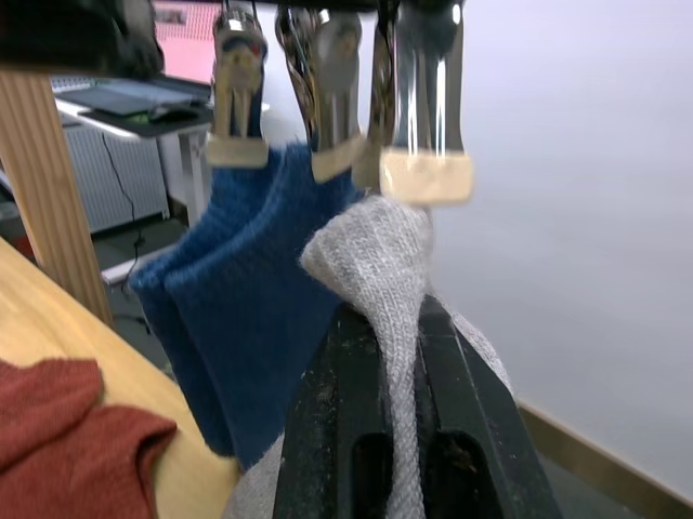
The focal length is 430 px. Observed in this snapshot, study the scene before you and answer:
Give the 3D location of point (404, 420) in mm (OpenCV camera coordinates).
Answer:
(8, 24, 62)

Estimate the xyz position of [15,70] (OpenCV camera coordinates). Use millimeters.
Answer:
(-51, -29, 64)

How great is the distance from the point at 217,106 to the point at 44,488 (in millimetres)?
204

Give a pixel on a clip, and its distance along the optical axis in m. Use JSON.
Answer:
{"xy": [423, 162], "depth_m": 0.081}

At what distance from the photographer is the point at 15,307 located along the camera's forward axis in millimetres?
322

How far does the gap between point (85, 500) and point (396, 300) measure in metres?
0.218

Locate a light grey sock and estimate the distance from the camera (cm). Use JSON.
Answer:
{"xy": [381, 283], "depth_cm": 6.8}

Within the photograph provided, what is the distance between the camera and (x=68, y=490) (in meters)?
0.204

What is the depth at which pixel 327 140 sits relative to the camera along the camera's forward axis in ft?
0.431

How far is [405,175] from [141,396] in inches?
9.88

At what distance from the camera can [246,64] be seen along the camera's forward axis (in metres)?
0.137

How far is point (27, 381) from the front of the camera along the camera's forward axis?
252 millimetres

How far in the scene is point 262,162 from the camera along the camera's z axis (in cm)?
14.8

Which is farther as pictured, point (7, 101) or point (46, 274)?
point (46, 274)

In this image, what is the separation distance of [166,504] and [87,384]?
0.094 m

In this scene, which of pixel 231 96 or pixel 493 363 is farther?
pixel 231 96

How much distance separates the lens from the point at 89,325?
1.028ft

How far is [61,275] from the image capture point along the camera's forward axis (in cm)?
38.3

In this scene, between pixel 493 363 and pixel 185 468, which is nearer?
pixel 493 363
